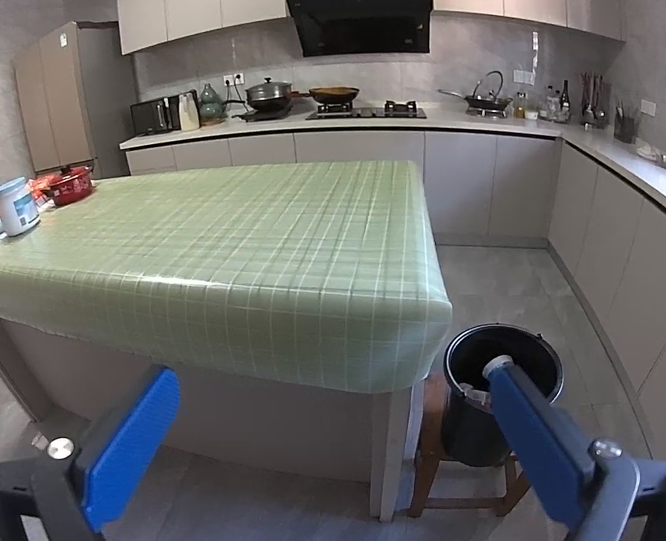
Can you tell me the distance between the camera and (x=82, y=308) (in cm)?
59.5

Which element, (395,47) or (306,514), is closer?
(306,514)

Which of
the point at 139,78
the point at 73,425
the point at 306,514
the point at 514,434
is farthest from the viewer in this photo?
the point at 139,78

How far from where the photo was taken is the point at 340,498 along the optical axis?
1011 mm

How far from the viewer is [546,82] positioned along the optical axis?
2.033 meters

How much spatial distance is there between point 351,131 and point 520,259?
1.279m

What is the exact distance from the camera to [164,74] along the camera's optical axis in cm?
244.4

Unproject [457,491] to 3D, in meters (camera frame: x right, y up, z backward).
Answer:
(0.394, -0.700, -0.983)

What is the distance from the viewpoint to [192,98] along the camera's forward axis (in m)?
2.174

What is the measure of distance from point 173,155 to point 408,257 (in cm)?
217.5

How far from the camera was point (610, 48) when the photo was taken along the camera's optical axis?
1.662 metres

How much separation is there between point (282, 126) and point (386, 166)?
1.254 metres

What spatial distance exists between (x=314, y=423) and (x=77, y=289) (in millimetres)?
651

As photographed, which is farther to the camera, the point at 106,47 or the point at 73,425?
the point at 106,47

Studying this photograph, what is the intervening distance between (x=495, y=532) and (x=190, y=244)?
3.740ft

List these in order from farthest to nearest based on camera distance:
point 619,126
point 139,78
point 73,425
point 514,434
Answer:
point 139,78 → point 619,126 → point 73,425 → point 514,434

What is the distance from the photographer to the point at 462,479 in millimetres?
1018

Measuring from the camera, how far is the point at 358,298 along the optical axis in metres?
0.502

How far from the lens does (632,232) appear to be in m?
1.160

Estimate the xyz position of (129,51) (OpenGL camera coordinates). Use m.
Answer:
(-1.452, 1.550, -2.033)

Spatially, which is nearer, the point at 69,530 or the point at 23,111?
the point at 69,530

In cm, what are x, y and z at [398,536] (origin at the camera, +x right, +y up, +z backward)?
(19.3, -78.0, -88.1)

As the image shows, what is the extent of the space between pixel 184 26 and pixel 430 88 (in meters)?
1.710
